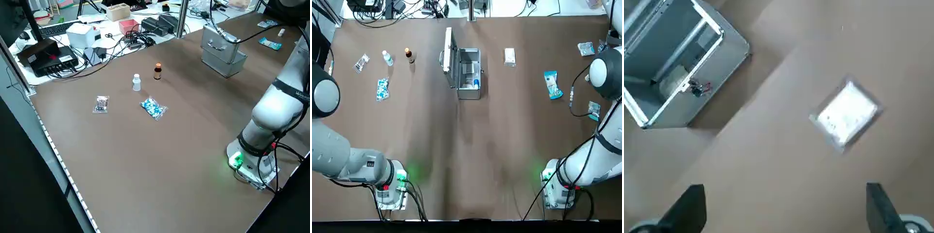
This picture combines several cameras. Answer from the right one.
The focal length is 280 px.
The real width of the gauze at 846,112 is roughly 113 millimeters.
